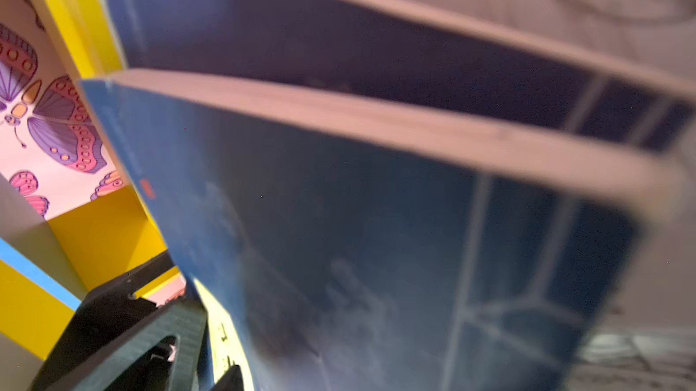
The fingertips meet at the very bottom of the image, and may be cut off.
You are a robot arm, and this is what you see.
From the end effector fingertips to the yellow label it is 6.3 centimeters.
